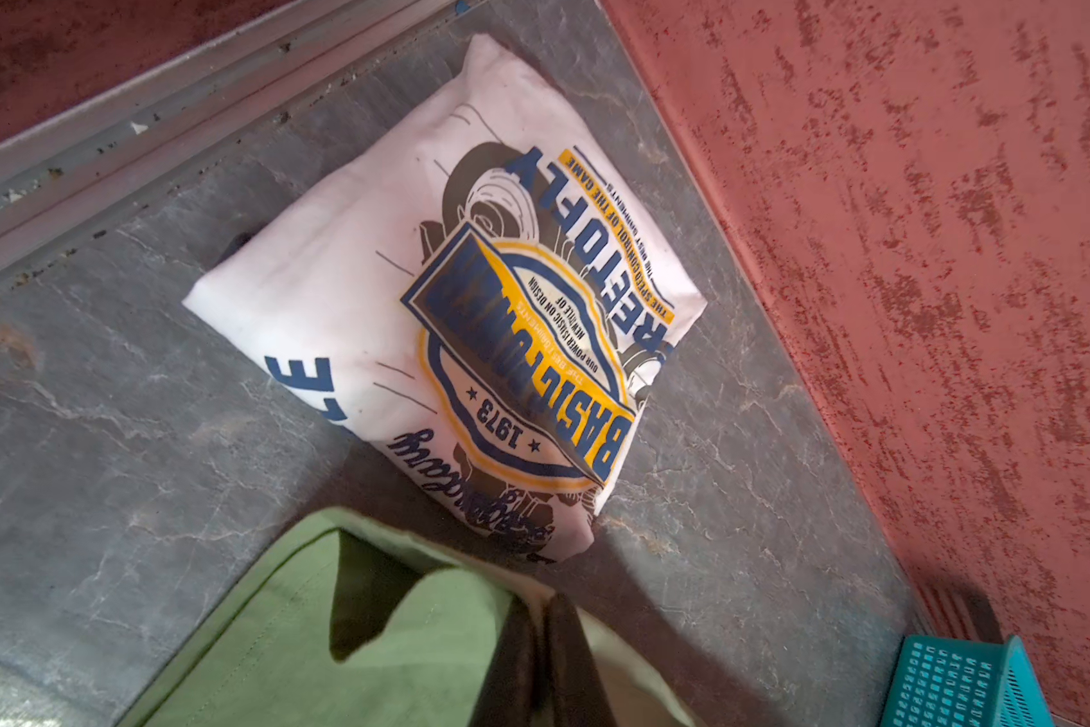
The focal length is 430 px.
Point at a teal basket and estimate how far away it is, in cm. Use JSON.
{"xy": [968, 708], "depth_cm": 48.8}
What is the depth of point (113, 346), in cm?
18.8
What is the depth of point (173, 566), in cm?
19.5
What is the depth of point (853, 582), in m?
0.53
